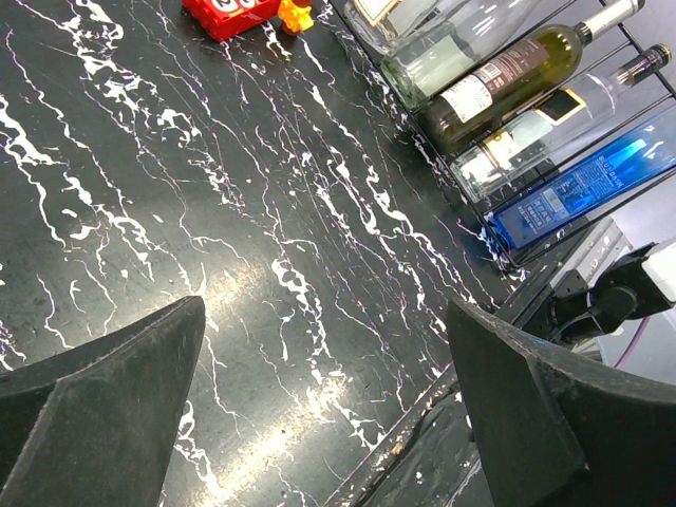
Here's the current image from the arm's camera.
From the viewpoint of this photo, the table at (x=211, y=158) is 42.2 centimeters away.
From the viewpoint of this photo, the spot at pixel (x=243, y=257) is 39.8 centimeters away.
From the viewpoint of this photo, the spot at pixel (x=454, y=311) is 14.3 centimeters away.
From the viewpoint of this photo, the spot at pixel (x=137, y=60) is 42.4 centimeters away.
From the viewpoint of this photo, the spot at pixel (x=409, y=100) is 55.7 centimeters away.
From the viewpoint of this photo, the spot at pixel (x=214, y=39) is 48.1 centimeters away.
